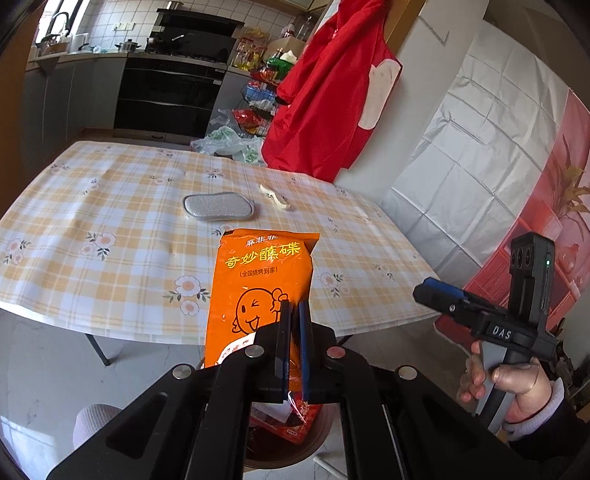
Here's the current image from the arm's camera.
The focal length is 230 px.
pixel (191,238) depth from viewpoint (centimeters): 39
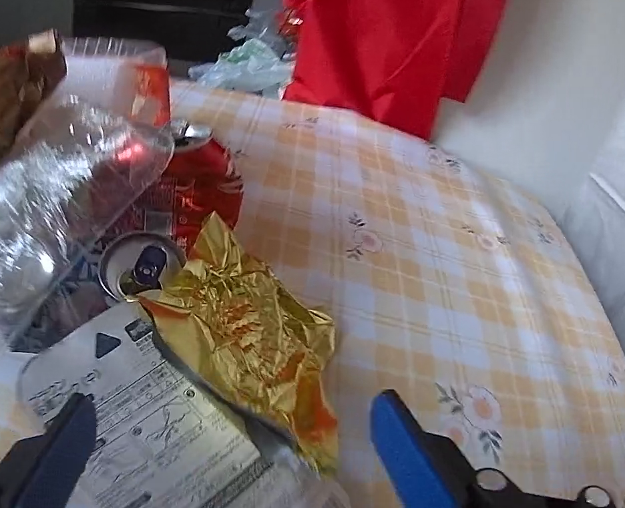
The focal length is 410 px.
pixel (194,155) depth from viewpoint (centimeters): 23
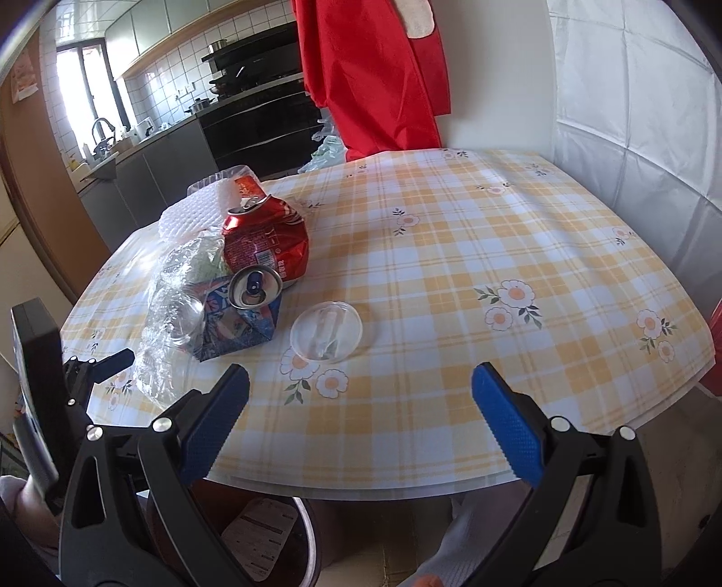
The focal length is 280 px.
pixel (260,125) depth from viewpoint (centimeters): 164
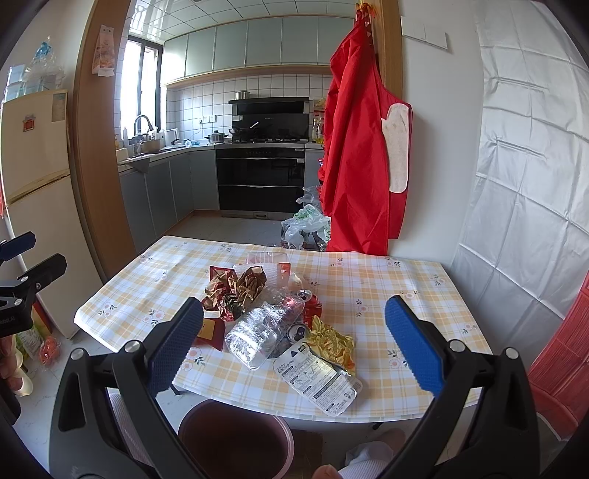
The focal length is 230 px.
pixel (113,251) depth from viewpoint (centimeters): 112
